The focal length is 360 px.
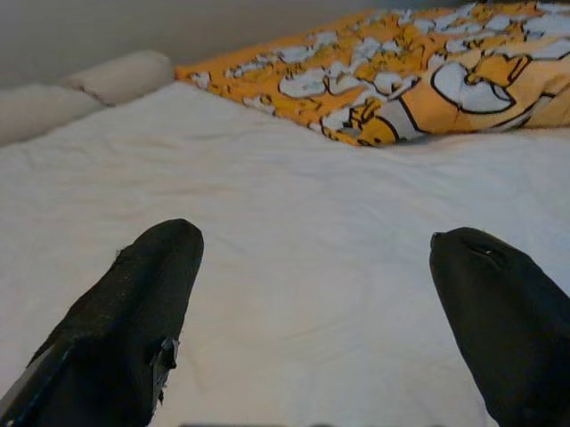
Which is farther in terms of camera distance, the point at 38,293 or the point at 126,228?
the point at 126,228

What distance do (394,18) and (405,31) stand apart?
0.293 meters

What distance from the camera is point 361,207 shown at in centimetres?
46.0

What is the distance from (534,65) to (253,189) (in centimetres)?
43.8

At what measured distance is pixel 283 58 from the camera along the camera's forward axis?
1073mm

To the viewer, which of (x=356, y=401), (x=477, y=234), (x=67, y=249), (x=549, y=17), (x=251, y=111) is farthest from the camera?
(x=549, y=17)

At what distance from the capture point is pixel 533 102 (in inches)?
19.81

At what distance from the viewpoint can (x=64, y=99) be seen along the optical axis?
3.213 feet

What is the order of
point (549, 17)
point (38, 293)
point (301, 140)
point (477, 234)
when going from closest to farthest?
point (477, 234), point (38, 293), point (301, 140), point (549, 17)

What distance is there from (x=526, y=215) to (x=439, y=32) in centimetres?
80.0

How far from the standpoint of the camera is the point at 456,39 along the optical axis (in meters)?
0.913

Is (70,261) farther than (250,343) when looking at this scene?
Yes

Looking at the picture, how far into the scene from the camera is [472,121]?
1.729ft

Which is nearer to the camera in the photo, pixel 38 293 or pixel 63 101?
pixel 38 293

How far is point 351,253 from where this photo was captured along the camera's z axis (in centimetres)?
40.2

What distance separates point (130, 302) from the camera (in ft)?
0.209

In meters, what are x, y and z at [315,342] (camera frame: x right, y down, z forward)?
(0.026, 0.114, 0.322)

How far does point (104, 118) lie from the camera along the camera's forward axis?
94.9cm

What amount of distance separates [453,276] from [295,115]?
65.3 centimetres

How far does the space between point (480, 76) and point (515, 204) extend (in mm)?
242

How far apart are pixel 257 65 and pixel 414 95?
2.068ft

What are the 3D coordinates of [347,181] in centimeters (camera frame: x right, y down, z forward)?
(8.6, -4.8, 51.1)

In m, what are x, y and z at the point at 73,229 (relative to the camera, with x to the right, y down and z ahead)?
(-0.320, 0.022, 0.545)
